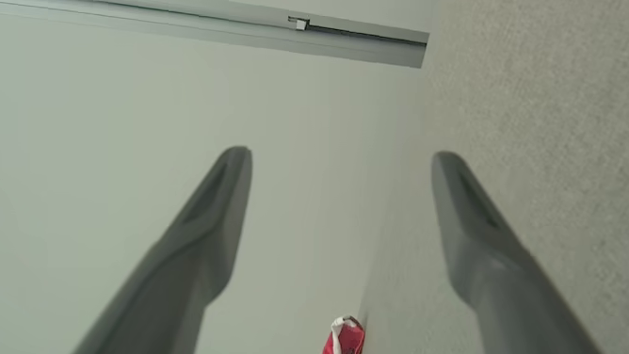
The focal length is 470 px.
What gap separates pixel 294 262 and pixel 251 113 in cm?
37.8

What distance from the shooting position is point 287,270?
1.06 metres

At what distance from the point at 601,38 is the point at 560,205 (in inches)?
2.97

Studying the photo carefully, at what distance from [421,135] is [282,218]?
1.962 ft

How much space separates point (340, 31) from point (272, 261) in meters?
0.53

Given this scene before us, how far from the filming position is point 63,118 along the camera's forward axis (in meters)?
0.83

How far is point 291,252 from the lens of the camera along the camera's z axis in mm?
1033

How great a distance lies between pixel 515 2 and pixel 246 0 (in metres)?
0.55

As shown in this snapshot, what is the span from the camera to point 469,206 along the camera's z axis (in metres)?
0.09

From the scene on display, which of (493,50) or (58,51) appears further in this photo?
(58,51)

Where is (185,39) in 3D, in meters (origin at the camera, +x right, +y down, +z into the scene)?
(-0.210, -0.226, 0.751)

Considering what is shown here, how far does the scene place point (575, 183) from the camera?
0.19 meters

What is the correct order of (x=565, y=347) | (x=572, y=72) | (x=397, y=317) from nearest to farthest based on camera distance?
(x=565, y=347) < (x=572, y=72) < (x=397, y=317)

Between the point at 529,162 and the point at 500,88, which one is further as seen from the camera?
the point at 500,88

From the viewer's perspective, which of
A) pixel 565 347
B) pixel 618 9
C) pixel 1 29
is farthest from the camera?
pixel 1 29

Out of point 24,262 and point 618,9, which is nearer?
point 618,9

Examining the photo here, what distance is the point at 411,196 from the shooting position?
429 millimetres

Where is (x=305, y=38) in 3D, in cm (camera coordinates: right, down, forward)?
(-1.6, -23.2, 75.3)

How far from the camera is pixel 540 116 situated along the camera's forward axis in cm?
22.0

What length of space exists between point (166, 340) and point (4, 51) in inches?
34.53

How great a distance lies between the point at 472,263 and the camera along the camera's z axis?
3.15 inches

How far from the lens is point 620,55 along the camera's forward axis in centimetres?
17.0

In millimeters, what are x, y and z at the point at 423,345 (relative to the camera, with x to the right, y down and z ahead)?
(83, 127, 357)
